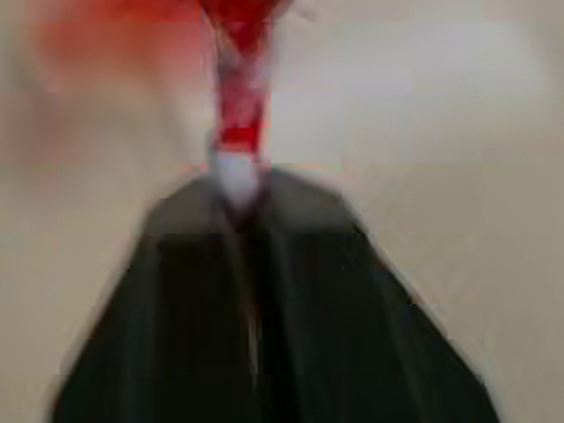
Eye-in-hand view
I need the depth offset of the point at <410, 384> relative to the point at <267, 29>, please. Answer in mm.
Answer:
-26
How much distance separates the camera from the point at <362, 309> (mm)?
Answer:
71
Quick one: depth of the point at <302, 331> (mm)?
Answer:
69
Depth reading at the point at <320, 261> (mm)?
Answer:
75
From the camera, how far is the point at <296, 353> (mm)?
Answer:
68
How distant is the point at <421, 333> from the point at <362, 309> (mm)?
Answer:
5
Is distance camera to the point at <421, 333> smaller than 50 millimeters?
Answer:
Nope
